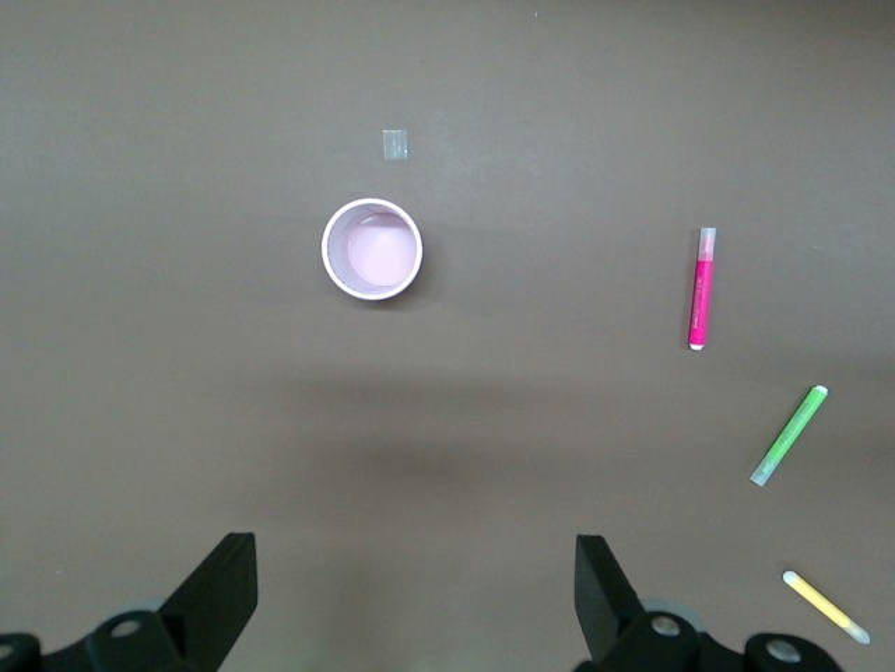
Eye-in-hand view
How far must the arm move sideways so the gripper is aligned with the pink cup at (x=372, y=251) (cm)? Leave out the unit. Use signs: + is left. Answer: 7.4
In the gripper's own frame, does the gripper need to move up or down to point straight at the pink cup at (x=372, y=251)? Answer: up
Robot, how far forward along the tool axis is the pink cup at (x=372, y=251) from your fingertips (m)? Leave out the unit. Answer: 0.421
